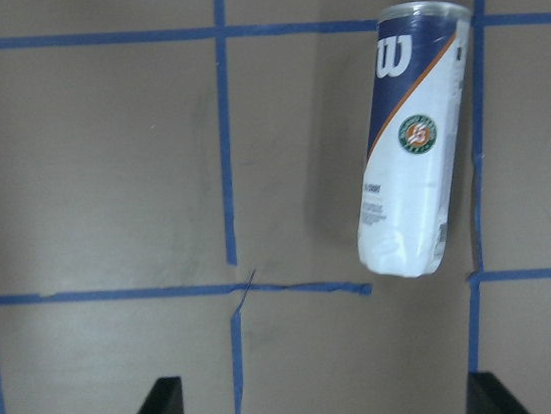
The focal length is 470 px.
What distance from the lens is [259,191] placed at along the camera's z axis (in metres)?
0.447

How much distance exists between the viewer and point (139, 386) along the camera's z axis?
472mm

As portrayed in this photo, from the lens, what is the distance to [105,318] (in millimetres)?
463

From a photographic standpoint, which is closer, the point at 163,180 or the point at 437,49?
the point at 437,49

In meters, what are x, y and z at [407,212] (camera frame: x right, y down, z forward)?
(0.108, 0.005, 0.377)

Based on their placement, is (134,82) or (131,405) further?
(131,405)

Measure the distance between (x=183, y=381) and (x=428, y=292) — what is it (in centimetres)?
26.2

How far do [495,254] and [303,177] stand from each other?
0.204 meters

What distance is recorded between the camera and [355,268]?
0.456m

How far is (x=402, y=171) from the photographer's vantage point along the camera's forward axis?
37.4cm

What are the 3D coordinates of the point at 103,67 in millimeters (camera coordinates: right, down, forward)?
(-157, -127, 434)

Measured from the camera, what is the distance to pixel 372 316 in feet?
1.515

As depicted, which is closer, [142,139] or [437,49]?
[437,49]

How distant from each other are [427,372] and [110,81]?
1.374 ft

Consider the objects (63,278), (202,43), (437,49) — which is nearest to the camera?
(437,49)

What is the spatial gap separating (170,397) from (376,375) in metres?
0.383

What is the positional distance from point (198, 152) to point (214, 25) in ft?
0.378

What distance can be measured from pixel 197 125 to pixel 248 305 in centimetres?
18.2

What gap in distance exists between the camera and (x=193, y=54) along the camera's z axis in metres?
0.431

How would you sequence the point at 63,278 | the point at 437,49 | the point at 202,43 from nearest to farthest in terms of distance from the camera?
the point at 437,49, the point at 202,43, the point at 63,278

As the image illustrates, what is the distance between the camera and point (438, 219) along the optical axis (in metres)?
0.380

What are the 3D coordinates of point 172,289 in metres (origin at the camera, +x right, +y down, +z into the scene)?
(-0.102, 0.082, 0.460)

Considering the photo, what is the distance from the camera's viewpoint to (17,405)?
476mm
